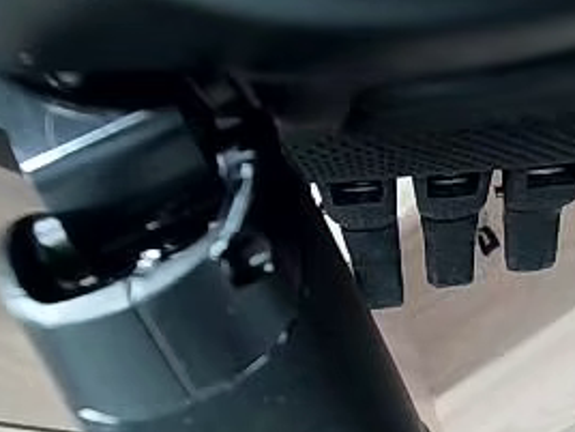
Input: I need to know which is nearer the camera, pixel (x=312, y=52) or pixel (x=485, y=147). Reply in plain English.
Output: Pixel (x=312, y=52).
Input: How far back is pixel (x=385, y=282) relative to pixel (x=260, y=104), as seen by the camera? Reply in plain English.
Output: Just about 9.8 cm.
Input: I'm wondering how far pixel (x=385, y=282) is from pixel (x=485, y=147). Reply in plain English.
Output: It's about 8.6 cm.
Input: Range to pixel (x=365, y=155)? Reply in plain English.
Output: Around 7.9 cm.
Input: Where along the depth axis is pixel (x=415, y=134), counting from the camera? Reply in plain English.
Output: Close to 7.2 cm.
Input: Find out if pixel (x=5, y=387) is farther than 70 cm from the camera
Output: No.
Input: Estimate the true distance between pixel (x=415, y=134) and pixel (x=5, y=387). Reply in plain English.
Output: It's about 41.1 cm.
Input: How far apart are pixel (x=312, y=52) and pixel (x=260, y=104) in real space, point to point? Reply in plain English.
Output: approx 0.9 cm
